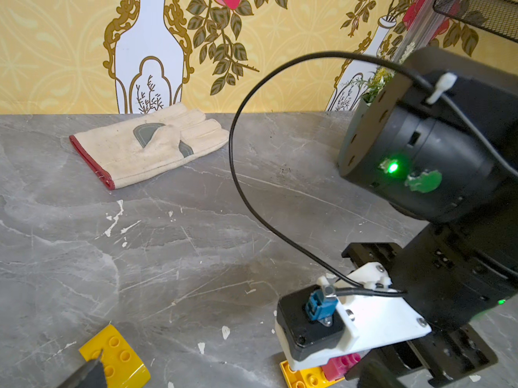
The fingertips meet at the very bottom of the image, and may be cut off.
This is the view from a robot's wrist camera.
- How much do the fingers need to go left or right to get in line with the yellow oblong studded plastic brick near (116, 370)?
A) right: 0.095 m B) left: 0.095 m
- B)
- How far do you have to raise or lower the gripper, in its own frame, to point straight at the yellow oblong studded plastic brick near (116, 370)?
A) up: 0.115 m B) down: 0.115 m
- B)
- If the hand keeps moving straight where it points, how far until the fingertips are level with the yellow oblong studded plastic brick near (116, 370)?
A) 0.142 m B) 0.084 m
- B)
